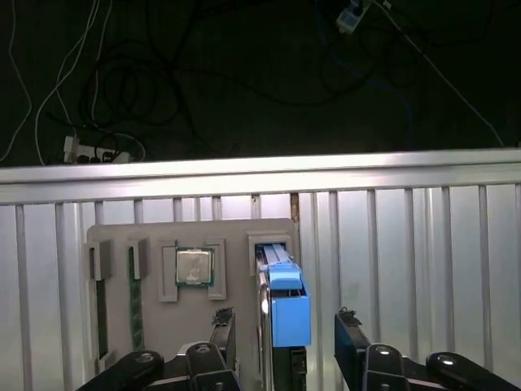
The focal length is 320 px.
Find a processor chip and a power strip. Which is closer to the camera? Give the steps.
Processor chip: pixel (194, 270), depth ≈ 30.5 cm
Power strip: pixel (76, 152), depth ≈ 111.1 cm
Comparison: 30.5 < 111.1
Answer: processor chip
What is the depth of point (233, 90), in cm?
114.0
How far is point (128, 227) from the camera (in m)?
0.315
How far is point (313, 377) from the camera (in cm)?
33.0
